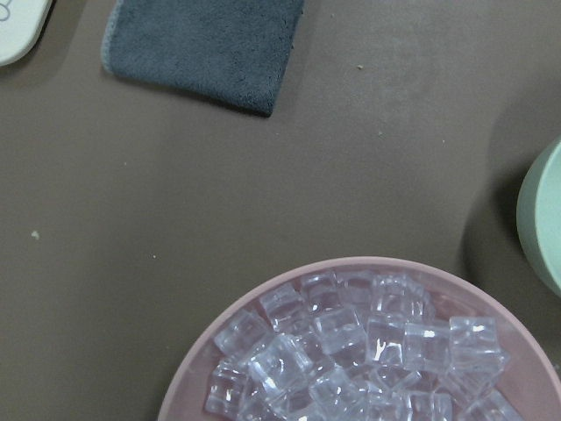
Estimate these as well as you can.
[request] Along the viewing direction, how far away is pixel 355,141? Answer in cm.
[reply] 29.2 cm
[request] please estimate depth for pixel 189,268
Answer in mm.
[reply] 287 mm
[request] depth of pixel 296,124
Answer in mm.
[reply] 291 mm
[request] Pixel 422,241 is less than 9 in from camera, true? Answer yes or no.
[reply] no
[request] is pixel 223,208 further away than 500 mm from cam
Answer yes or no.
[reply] no
